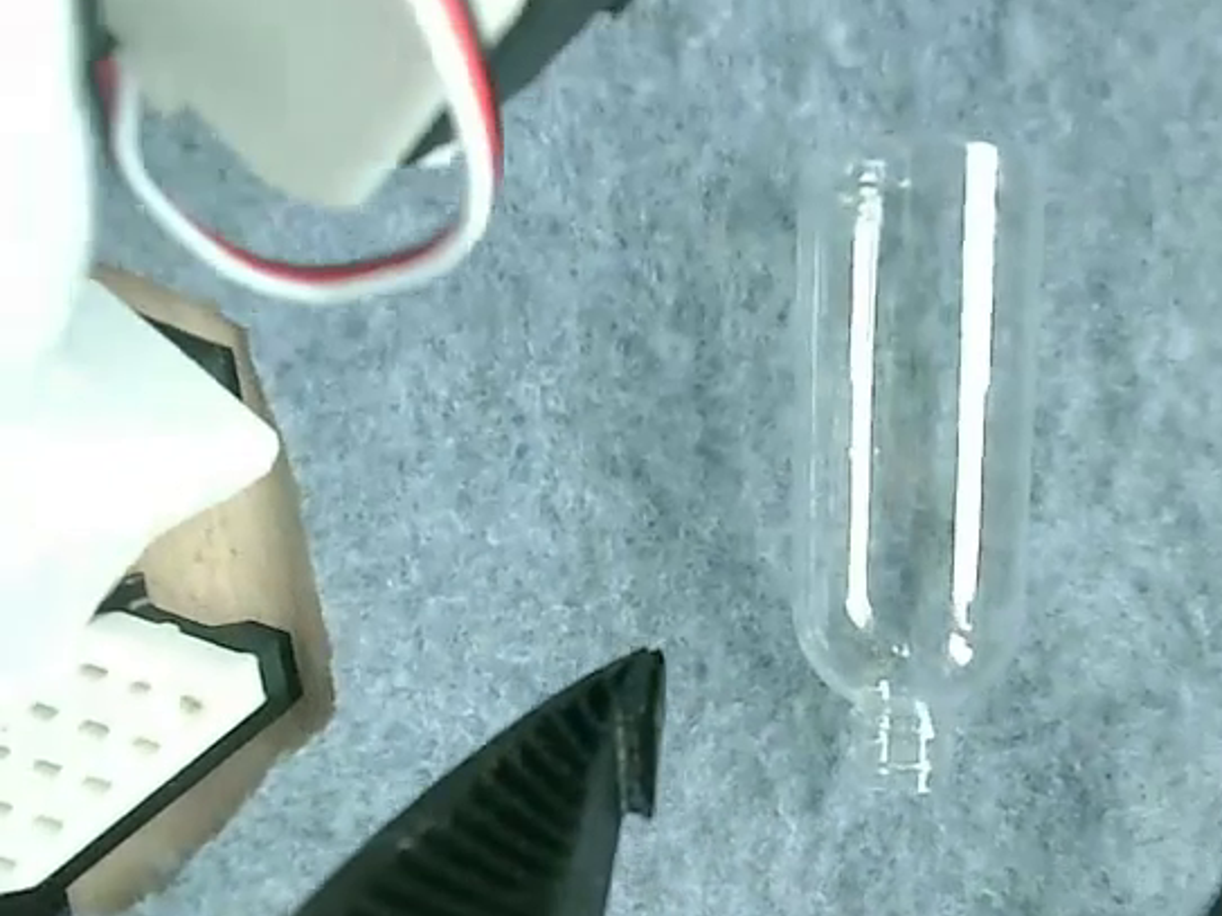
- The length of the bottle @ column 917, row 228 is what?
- 127mm
